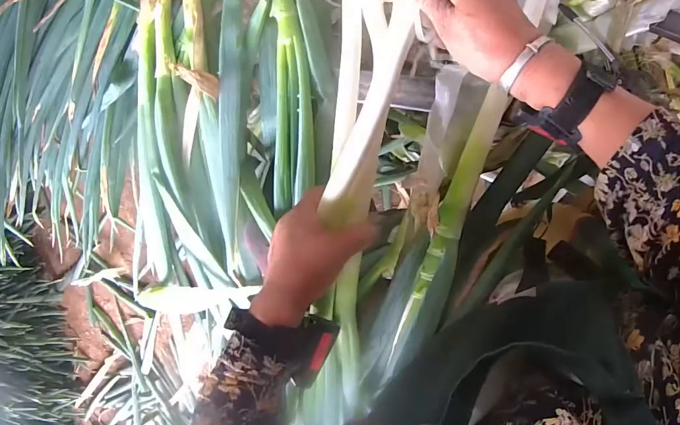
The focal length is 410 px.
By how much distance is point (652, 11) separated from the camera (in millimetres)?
325

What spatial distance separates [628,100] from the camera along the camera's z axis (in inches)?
8.38

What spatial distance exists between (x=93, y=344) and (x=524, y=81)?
133.5 centimetres

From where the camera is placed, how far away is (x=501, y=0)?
9.56 inches

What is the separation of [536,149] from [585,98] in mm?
201

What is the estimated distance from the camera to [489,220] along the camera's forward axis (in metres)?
0.440

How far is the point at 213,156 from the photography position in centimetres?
50.3

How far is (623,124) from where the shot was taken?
217 mm

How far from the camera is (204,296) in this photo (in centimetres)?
62.2

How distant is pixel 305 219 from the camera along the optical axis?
1.231 ft

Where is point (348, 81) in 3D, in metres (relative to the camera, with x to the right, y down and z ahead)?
(0.006, -0.131, 0.392)

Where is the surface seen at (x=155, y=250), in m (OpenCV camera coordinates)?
(-0.294, 0.055, 0.597)

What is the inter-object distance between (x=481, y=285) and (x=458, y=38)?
0.254m

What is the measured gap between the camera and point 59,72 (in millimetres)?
541

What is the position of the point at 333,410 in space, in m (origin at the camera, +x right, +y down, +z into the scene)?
(-0.012, 0.219, 0.416)

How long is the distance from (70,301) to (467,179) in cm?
128.2
